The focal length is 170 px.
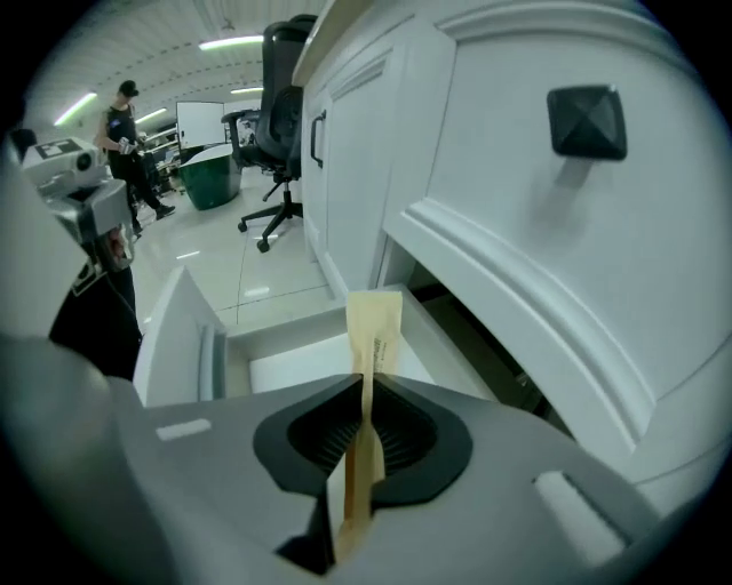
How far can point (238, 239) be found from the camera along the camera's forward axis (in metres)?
0.961

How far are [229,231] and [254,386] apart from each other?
1.362 metres

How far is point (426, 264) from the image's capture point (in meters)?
0.134

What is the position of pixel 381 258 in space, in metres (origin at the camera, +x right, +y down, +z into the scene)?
(0.018, -0.040, 0.214)

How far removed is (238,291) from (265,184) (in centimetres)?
200.8

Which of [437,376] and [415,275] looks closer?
[437,376]

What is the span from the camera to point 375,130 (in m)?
0.140

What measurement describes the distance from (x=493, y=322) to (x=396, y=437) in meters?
0.087

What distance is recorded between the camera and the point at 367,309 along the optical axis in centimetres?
13.5

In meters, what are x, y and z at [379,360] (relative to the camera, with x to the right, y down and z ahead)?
(0.009, 0.051, 0.121)

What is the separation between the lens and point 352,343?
0.126 metres

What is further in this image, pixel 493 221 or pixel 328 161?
pixel 328 161

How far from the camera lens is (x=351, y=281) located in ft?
1.074

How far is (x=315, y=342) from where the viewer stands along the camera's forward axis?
0.695ft

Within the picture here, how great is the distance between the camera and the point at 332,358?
204 millimetres

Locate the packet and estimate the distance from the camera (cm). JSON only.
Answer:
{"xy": [373, 323], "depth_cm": 12.9}

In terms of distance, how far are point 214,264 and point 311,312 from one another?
3.360 feet

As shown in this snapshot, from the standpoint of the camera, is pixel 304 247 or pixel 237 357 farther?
pixel 304 247
